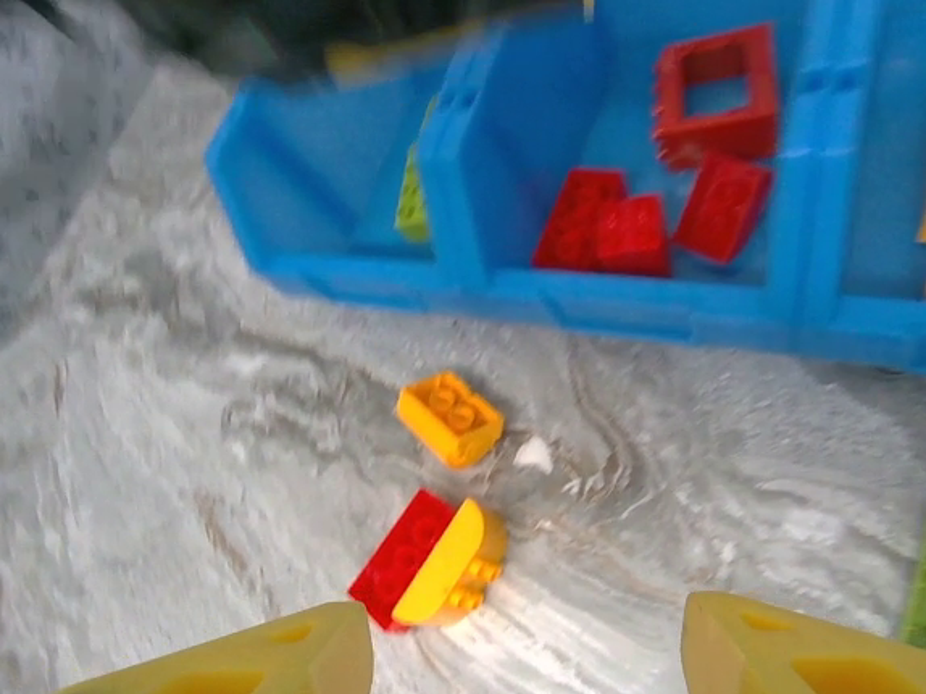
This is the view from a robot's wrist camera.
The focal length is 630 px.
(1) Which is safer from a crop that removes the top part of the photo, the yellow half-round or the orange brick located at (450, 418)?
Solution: the yellow half-round
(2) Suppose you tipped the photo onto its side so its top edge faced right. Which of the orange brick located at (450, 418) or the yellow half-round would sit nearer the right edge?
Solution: the orange brick
